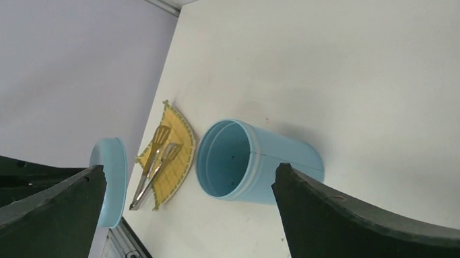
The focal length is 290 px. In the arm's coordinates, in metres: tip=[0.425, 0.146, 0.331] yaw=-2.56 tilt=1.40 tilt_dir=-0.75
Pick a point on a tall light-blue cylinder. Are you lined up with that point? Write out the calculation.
Tall light-blue cylinder: at (236, 159)
Spot straight below the gripper: (416, 217)
Offset right in the image ≈ -0.186 m
Offset up in the image ≈ 0.102 m
Image right, in the arm's axes = (cos(yaw), sin(yaw)) = (cos(-2.56), sin(-2.56)) = (-0.836, -0.549)
Image up, in the arm's axes = (-sin(yaw), cos(yaw)) = (0.549, -0.836)
Move = offset right · image right + offset up · image up = -0.186 · (-0.836, -0.549) + 0.102 · (0.549, -0.836) = (0.211, 0.017) m
New position = tip + move = (0.425, 0.146) + (0.211, 0.017) = (0.636, 0.163) m
Length of the move = √(0.211² + 0.017²) = 0.212 m
Lined up (within 0.02 m)? 0.212 ≥ 0.02, so no
